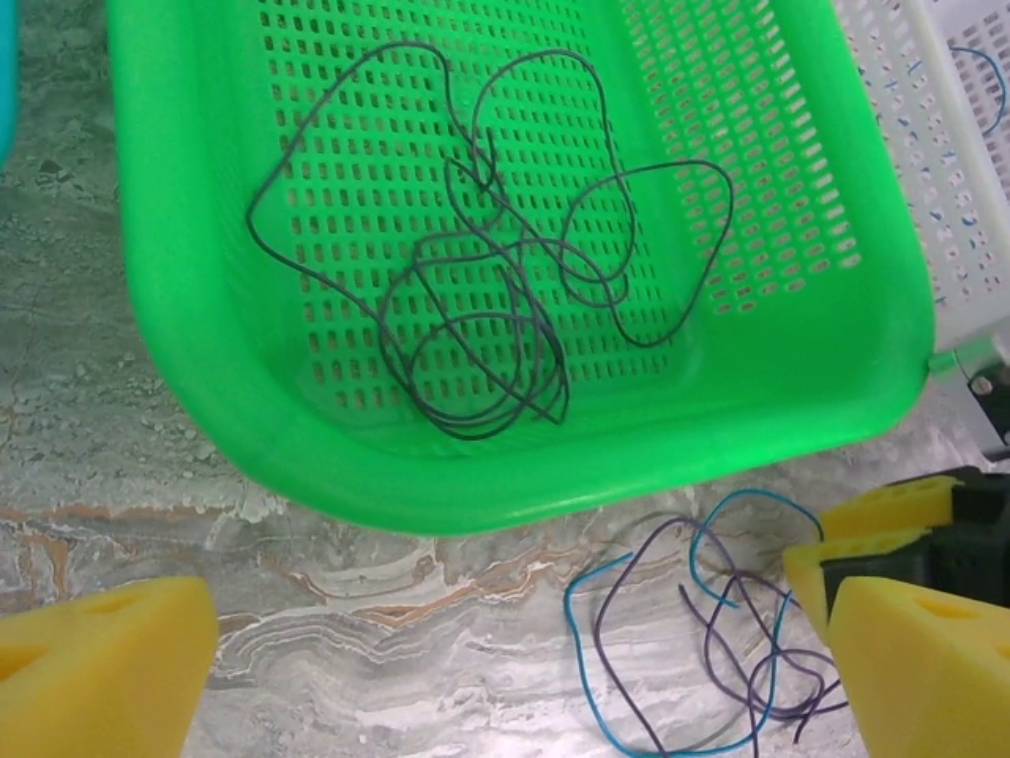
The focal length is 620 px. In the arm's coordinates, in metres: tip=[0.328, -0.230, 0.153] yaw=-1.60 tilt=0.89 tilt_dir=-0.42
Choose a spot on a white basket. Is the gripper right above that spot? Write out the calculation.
White basket: pixel (935, 95)
Going straight down, the gripper lands at: (350, 612)
Gap right in the picture ≈ 0.225 m
Gap up in the picture ≈ 0.223 m
Picture right, in the arm's axes = (cos(yaw), sin(yaw)) = (cos(-1.60), sin(-1.60)) = (-0.029, -1.000)
Picture up, in the arm's axes = (-sin(yaw), cos(yaw)) = (1.000, -0.029)
Move = gap right · picture right + gap up · picture up = 0.225 · (-0.029, -1.000) + 0.223 · (1.000, -0.029) = (0.216, -0.231) m
New position = tip + move = (0.328, -0.230) + (0.216, -0.231) = (0.544, -0.461) m
Length of the move = √(0.216² + (-0.231)²) = 0.316 m
Lined up (within 0.02 m)? 0.316 ≥ 0.02, so no
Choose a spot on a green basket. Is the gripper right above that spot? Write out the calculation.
Green basket: pixel (797, 356)
Going straight down, the gripper lands at: (350, 612)
Gap right in the picture ≈ 0.167 m
Gap up in the picture ≈ 0.102 m
Picture right, in the arm's axes = (cos(yaw), sin(yaw)) = (cos(-1.60), sin(-1.60)) = (-0.029, -1.000)
Picture up, in the arm's axes = (-sin(yaw), cos(yaw)) = (1.000, -0.029)
Move = gap right · picture right + gap up · picture up = 0.167 · (-0.029, -1.000) + 0.102 · (1.000, -0.029) = (0.097, -0.170) m
New position = tip + move = (0.328, -0.230) + (0.097, -0.170) = (0.425, -0.400) m
Length of the move = √(0.097² + (-0.170)²) = 0.196 m
Lined up (within 0.02 m)? 0.196 ≥ 0.02, so no
